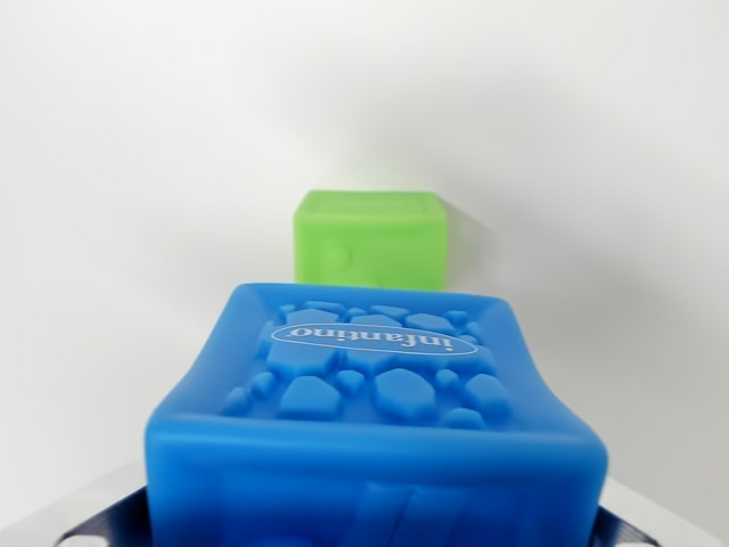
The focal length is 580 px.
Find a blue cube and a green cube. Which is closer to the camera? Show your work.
Blue cube: pixel (259, 455), depth ≈ 7.0 cm
Green cube: pixel (383, 239), depth ≈ 20.0 cm
Comparison: 7.0 < 20.0
Answer: blue cube
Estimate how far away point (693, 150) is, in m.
0.24
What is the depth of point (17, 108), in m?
0.24
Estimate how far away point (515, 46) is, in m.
0.23
